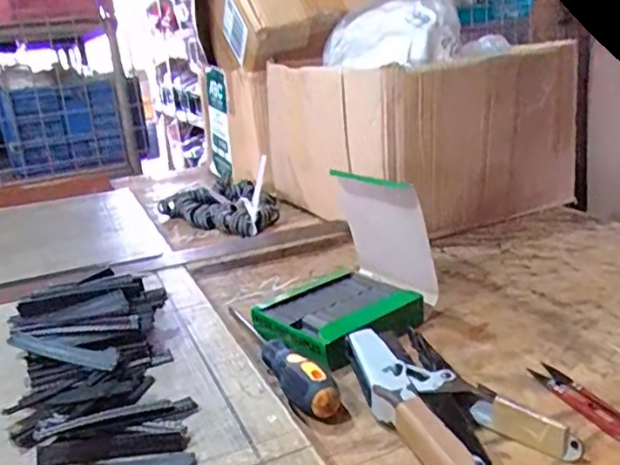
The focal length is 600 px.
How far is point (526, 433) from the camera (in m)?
0.396
